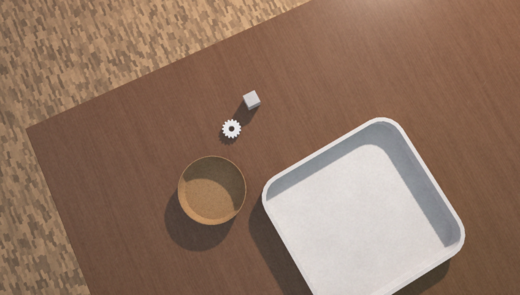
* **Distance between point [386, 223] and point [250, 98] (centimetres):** 32
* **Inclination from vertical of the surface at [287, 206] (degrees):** 90
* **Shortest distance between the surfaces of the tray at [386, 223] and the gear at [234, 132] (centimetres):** 10
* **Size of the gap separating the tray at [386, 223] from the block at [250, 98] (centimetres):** 12
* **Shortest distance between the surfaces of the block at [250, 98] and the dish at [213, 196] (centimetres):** 10
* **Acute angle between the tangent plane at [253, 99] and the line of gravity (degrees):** 89
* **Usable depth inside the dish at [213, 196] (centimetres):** 2
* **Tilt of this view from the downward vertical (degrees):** 7
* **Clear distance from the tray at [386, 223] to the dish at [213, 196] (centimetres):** 3
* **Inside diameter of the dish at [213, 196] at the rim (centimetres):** 11
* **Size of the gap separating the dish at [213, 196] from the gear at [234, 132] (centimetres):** 4
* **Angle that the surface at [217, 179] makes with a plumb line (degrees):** 90
